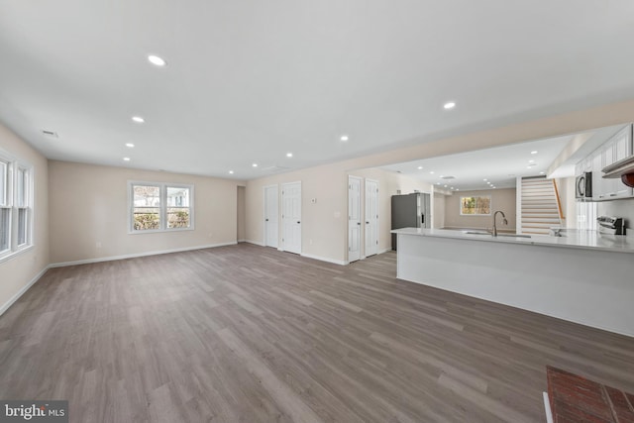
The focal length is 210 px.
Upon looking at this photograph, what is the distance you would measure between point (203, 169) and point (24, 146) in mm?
3066

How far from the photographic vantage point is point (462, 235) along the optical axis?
3.48 meters

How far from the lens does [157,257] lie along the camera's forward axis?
604 centimetres

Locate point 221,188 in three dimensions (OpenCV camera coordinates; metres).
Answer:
(-3.47, -0.83, 7.75)

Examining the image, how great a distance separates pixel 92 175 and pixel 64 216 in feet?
3.65

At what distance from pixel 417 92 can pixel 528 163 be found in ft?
17.3

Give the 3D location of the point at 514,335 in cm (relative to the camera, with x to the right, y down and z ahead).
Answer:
(215, 134, 232)

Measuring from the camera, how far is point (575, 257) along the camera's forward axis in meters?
2.65

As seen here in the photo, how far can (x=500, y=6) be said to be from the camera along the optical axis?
1.25 metres

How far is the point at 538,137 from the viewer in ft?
9.10

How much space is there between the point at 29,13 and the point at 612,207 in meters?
6.64

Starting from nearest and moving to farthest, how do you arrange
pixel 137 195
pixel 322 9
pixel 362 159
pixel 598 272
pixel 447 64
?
pixel 322 9 → pixel 447 64 → pixel 598 272 → pixel 362 159 → pixel 137 195

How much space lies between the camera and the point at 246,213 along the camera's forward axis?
8.62 metres

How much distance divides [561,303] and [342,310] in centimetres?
276

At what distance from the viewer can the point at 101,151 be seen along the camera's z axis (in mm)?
4191

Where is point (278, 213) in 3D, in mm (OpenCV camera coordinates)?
(-1262, 66, 7059)

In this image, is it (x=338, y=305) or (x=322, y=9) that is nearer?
(x=322, y=9)

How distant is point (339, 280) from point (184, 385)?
109 inches

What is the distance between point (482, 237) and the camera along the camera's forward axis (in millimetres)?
3219

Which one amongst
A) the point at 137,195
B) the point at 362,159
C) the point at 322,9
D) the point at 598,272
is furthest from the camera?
the point at 137,195

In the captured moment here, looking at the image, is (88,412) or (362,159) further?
(362,159)

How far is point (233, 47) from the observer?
1568mm
